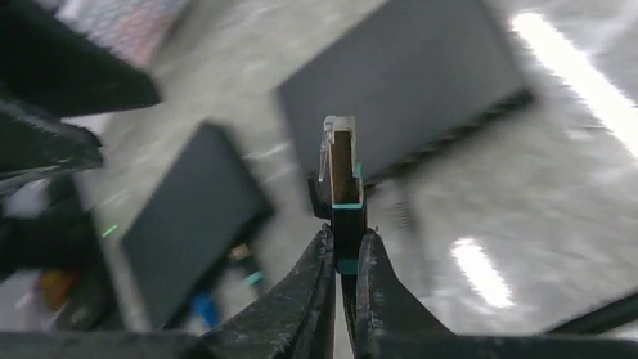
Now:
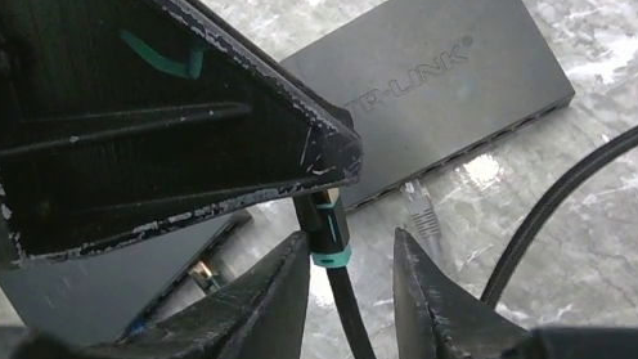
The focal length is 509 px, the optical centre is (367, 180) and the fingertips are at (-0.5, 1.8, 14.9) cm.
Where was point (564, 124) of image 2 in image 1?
[531, 117]
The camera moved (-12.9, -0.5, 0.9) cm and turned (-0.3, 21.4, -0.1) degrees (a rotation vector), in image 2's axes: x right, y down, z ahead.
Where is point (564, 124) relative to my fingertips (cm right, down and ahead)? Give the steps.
Same point in image 1: (531, 117)
Lens distortion: small
Without the rotation = (531, 117) rotated by (0.3, -21.4, 0.1) degrees = (336, 117)
Shift in x = 336 - 564 = -228 px
Pixels from centre = 336 - 367 = -31 px
Depth = (focal length * move right - pixels from centre * move ahead) / shift = (509 * (-12.9) - (-31) * 0.9) / (-228) = (-6566.1 - (-27.9)) / (-228) = -6538.2 / (-228) = 28.7 cm
Right of the camera = (x - centre x) * depth / focal length = (564 - 367) * 28.7 / 509 = 11.1 cm
Down from the camera = (y - centre y) * depth / focal length = (124 - 180) * 28.7 / 509 = -3.2 cm
From the fingertips = (right, down, depth) - fingertips = (11.1, -3.2, 28.7) - (-0.5, 1.8, 14.9) = (11.6, -5.0, 13.8) cm
Between the fingers? no
